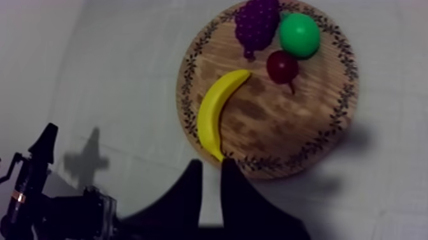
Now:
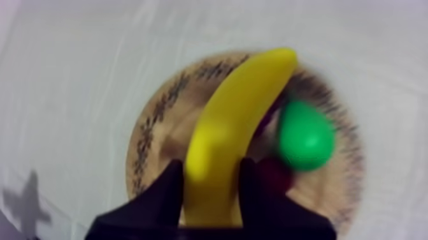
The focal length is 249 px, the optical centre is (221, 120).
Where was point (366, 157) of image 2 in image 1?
[356, 48]
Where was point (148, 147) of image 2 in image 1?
[193, 72]
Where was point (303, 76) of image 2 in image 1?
[294, 2]
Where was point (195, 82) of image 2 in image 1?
[222, 23]
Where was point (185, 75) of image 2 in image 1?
[215, 20]
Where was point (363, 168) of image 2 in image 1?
[356, 56]
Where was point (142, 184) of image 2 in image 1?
[189, 100]
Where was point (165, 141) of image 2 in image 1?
[205, 65]
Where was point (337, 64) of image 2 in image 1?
out of view
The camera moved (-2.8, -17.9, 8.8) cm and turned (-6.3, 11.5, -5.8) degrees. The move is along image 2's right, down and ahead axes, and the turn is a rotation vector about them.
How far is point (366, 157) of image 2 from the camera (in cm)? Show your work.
In image 1: (356, 48)
Lens distortion: too large to triangulate
Estimated depth ≈ 27.0 cm
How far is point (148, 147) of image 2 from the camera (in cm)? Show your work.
In image 1: (193, 72)
Lens distortion: small
Without the rotation = (193, 72) rotated by (6.3, -11.5, 5.8) degrees = (146, 35)
Disparity in y = 35 - 147 = -112 px
Pixels from centre = 35 - 120 = -85 px
Depth = (focal length * move down - pixels from centre * move ahead) / disparity = (249 * (-17.9) - (-85) * 8.8) / (-112) = (-4457.1 - (-748)) / (-112) = -3709.1 / (-112) = 33.1 cm
